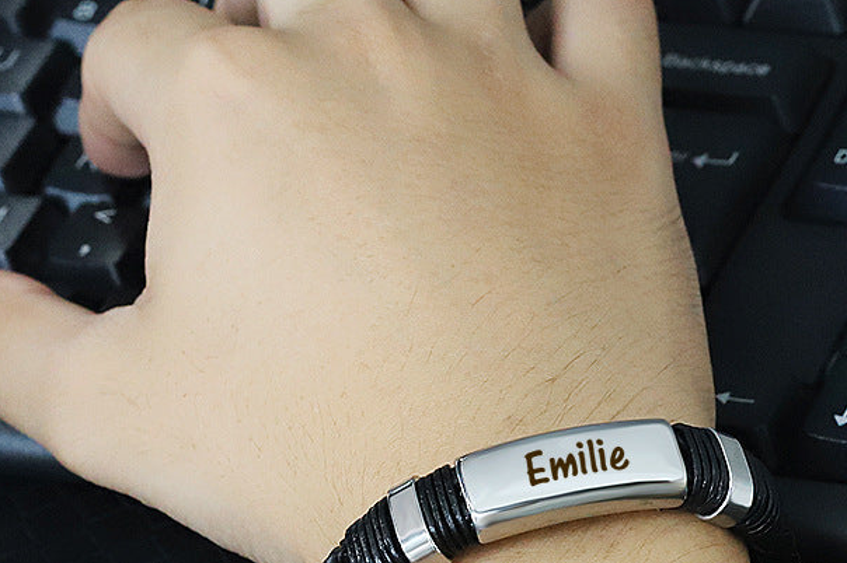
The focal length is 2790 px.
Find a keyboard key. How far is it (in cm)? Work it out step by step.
Position in the image: (720, 177)
Endpoints: (707, 283), (727, 116)
Size in the image = √((727 − 707)² + (283 − 116)²) = 168 px
Real size ≈ 2.9 cm
Depth = focal length × real size / size in the image = 2790 × 2.9 / 168 = 48.2 cm
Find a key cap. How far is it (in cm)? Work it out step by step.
Position in the image: (741, 74)
Endpoints: (661, 58), (819, 90)
Size in the image = √((819 − 661)² + (90 − 58)²) = 161 px
Real size ≈ 2.9 cm
Depth = focal length × real size / size in the image = 2790 × 2.9 / 161 = 50.3 cm
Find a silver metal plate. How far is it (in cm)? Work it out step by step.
Position in the image: (571, 475)
Endpoints: (467, 495), (680, 455)
Size in the image = √((680 − 467)² + (495 − 455)²) = 217 px
Real size ≈ 3.2 cm
Depth = focal length × real size / size in the image = 2790 × 3.2 / 217 = 41.1 cm
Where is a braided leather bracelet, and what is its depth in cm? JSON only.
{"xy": [532, 506], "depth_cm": 40.5}
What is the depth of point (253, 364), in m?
0.45
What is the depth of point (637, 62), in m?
0.48
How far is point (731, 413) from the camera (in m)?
0.45
